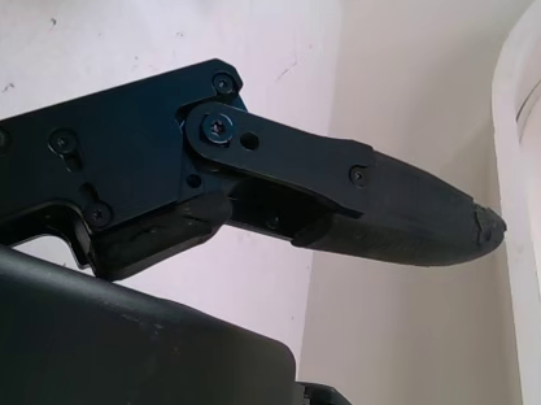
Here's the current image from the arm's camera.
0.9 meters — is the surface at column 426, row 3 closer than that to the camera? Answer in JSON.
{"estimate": false}
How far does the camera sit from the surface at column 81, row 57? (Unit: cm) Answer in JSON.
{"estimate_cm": 26.9}
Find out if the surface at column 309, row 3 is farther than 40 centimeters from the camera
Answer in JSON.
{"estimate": true}
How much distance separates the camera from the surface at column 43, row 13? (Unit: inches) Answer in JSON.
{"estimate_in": 9.7}
